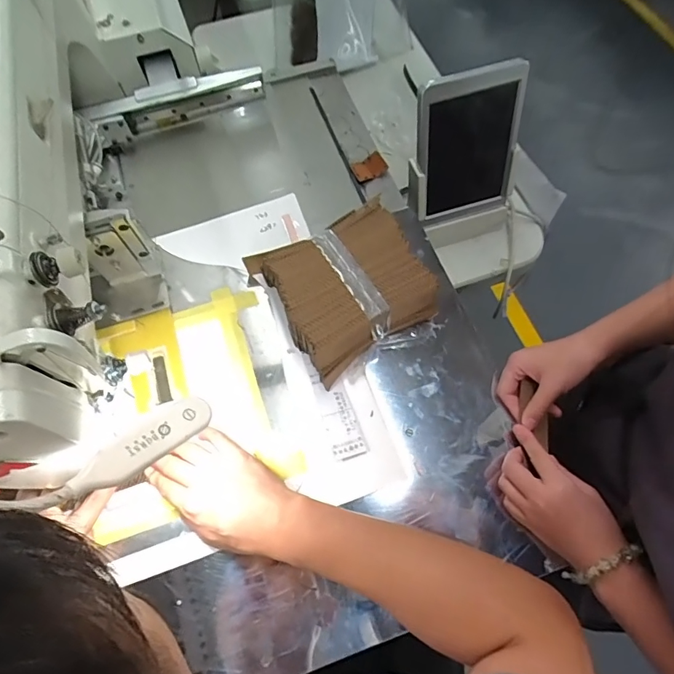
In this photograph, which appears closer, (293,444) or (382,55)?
(293,444)

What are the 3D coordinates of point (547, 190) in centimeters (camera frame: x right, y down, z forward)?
(34.0, -23.7, 72.7)

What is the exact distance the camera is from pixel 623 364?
1.675ft

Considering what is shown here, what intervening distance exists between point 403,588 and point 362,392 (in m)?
0.200

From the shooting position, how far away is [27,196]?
328 mm

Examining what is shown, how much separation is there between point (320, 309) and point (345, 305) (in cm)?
2.8

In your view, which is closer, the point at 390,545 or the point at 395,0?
the point at 390,545

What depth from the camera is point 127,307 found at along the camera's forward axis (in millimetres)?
574

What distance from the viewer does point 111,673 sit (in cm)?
11.4

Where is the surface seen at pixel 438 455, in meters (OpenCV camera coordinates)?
(0.110, 0.128, 0.487)

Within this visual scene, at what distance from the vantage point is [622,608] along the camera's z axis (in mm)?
382

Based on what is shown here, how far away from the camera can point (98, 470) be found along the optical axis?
286mm

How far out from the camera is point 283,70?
31.23 inches

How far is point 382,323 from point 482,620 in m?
0.283

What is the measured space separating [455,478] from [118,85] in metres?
0.706

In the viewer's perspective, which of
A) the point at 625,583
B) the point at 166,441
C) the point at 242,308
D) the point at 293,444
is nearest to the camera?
the point at 166,441

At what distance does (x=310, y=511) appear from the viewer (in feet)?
1.349

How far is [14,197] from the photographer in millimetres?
318

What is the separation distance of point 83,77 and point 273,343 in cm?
46.7

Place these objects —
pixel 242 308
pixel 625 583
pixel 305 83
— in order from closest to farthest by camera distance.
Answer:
pixel 625 583 < pixel 242 308 < pixel 305 83

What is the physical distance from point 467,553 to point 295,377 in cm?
25.0

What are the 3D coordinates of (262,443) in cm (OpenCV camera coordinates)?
(-8.1, 11.6, 48.7)

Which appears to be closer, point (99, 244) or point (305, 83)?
point (99, 244)
